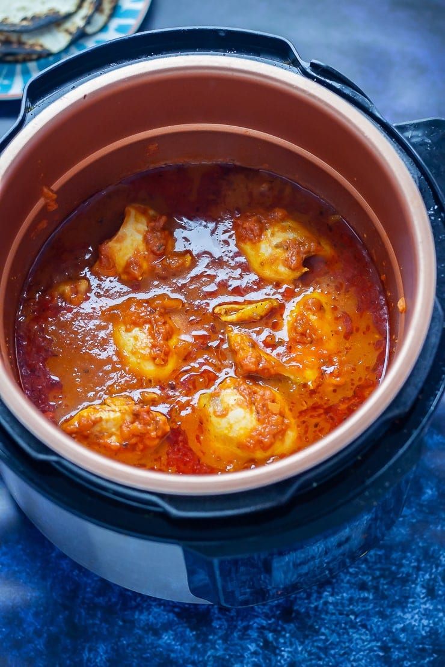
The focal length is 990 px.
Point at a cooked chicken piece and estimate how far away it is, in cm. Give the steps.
Position in the image: (118, 425)
Edge pixels: (61, 424), (169, 426)
Size in pixels = sqrt((169 - 61)^2 + (426 - 424)^2) = 108 px
Actual size ≈ 6.0 cm
Distance = focal length * actual size / size in pixels = 990 * 6.0 / 108 = 55.0 cm
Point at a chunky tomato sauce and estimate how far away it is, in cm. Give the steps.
Position in the image: (202, 320)
Edge pixels: (16, 336), (384, 307)
Size in pixels = sqrt((384 - 16)^2 + (336 - 307)^2) = 369 px
Actual size ≈ 22.0 cm
Distance = focal length * actual size / size in pixels = 990 * 22.0 / 369 = 59.0 cm
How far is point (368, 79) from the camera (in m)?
0.73
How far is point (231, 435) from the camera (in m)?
0.55
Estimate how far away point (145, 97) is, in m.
0.57
